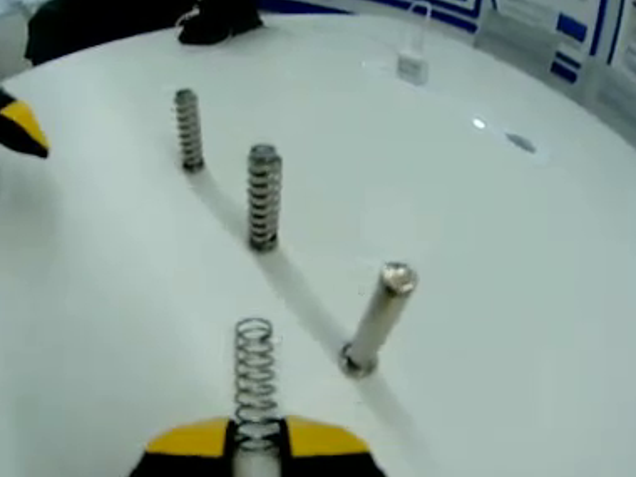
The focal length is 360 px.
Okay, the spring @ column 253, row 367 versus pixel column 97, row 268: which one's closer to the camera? the spring @ column 253, row 367
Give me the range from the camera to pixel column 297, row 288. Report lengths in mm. approx. 168 mm
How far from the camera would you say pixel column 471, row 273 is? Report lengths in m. approx. 0.191 m
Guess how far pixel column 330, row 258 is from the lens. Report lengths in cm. approx. 18.5 cm
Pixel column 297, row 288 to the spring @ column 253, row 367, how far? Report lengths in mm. approx. 47 mm
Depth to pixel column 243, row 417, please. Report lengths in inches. approx. 4.7 in
